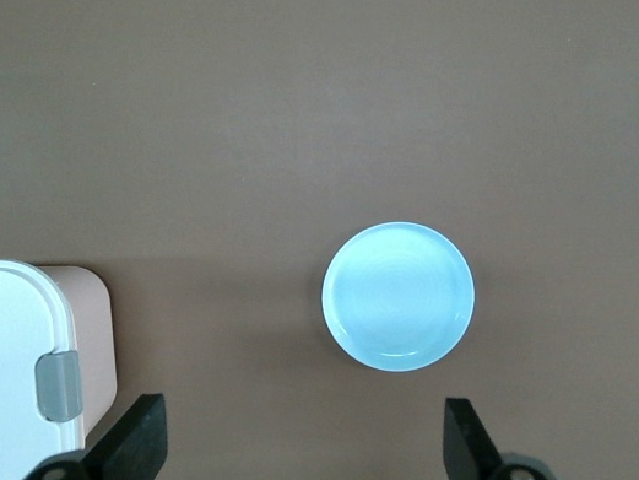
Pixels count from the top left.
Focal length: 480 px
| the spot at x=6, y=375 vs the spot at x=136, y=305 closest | the spot at x=6, y=375 |
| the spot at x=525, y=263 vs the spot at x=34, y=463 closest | the spot at x=34, y=463 |
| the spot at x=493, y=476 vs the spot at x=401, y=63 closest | the spot at x=493, y=476 |
